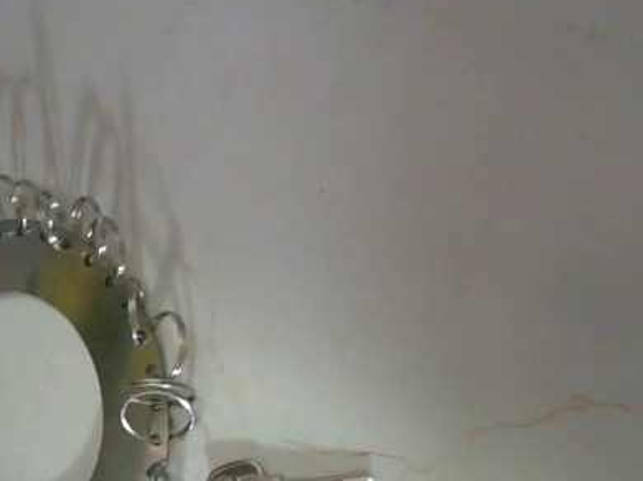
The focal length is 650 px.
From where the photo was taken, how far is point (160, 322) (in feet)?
0.690

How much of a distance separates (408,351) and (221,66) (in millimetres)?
107

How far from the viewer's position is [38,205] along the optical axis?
23.3cm

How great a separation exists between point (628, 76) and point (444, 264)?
6.4 cm

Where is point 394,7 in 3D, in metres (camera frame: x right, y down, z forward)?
(0.020, -0.065, 0.190)

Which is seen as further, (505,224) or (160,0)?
(160,0)

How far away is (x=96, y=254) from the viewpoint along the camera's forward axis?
220mm

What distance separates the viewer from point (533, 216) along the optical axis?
0.565 feet

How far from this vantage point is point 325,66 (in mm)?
196

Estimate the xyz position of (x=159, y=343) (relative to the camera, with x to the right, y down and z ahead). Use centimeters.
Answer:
(-5.4, 3.4, 20.9)

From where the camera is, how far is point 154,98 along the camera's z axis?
21.8 cm

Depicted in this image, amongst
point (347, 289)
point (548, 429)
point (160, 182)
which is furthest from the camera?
point (160, 182)

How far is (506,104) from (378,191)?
0.133ft

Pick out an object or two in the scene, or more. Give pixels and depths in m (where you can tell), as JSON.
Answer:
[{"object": "off-white bench", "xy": [541, 152], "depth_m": 0.173}, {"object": "keyring", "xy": [14, 262]}]

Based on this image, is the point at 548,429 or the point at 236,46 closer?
the point at 548,429

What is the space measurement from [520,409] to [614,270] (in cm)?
4.2

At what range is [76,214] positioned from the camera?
226 millimetres

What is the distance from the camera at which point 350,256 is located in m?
0.189
